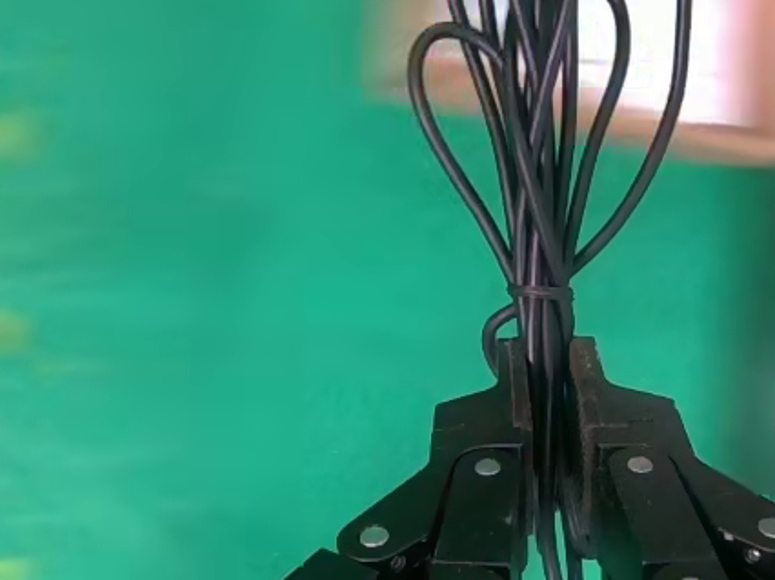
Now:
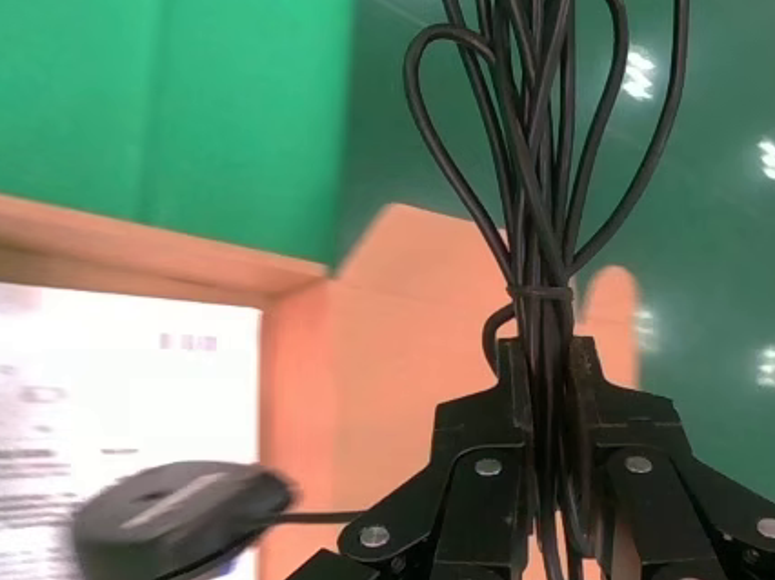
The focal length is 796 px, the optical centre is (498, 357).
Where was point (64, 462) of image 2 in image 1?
out of view
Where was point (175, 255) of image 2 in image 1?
out of view
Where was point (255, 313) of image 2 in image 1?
out of view
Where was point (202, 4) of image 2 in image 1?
out of view
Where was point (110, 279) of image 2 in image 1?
out of view
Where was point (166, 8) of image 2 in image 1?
out of view
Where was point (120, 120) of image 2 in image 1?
out of view
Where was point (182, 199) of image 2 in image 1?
out of view
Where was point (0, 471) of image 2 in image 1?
out of view
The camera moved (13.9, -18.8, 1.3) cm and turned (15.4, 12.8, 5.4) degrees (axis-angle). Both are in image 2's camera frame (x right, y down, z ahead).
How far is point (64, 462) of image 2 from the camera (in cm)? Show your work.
Match in image 1: out of view, so can't triangulate
Depth by eye ≈ 35.7 cm
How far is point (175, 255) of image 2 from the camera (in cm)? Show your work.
Match in image 1: out of view, so can't triangulate
Depth by eye ≈ 37.2 cm
